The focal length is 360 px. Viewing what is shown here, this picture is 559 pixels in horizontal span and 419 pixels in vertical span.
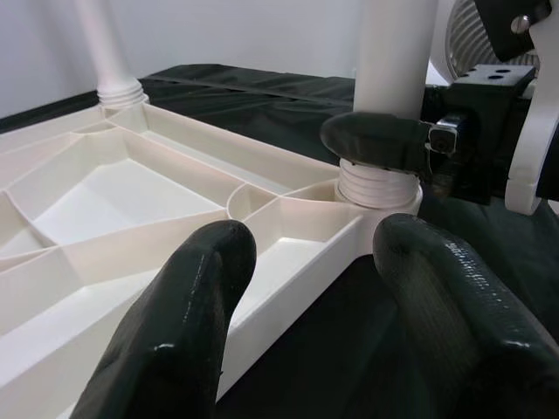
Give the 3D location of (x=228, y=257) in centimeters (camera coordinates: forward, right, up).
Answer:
(8.1, -1.2, -1.1)

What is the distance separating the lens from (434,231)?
0.260 feet

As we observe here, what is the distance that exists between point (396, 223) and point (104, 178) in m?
0.29

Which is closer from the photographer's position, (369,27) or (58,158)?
(369,27)

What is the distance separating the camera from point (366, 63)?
179 mm

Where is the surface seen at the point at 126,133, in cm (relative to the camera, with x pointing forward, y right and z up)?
(33.2, -14.6, 7.0)

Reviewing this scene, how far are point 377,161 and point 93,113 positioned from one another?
1.100ft

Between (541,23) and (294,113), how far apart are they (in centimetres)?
32.7

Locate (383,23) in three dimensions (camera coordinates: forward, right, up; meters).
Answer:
(0.165, 0.048, 0.087)

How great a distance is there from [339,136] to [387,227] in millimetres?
105

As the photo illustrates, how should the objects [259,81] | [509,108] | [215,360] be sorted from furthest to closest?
1. [259,81]
2. [509,108]
3. [215,360]

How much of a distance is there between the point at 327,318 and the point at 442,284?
0.13m

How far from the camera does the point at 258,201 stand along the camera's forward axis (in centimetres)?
23.6

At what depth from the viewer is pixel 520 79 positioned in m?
0.15

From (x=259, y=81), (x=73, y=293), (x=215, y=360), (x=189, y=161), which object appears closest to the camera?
(x=215, y=360)

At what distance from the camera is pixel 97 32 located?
1.430 ft

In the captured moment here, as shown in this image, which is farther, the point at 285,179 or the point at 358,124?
the point at 285,179

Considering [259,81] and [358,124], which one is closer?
[358,124]

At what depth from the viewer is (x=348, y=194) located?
0.692ft

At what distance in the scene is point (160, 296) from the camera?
2.48 inches

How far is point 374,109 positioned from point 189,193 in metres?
0.16

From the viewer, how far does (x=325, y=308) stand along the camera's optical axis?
0.19 metres

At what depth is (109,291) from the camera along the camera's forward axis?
201mm
